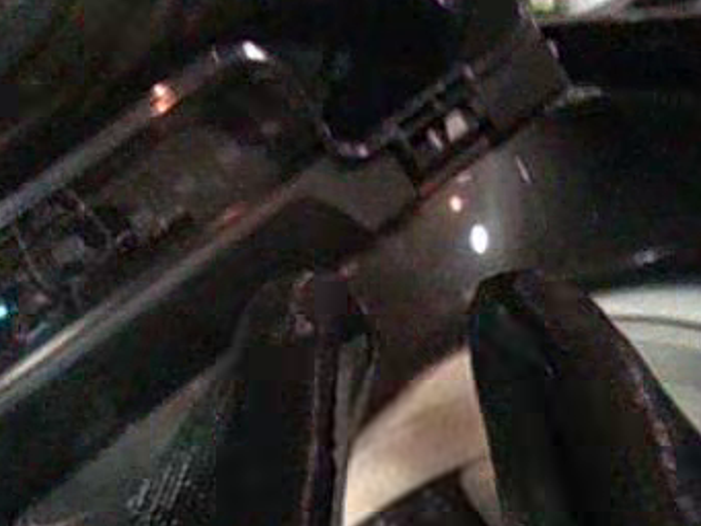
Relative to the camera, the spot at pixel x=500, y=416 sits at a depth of 83 millimeters.
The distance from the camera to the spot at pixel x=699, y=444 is 70 millimeters.
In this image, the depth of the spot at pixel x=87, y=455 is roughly 411 millimeters.
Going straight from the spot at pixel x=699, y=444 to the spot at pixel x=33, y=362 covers 365 millimeters.
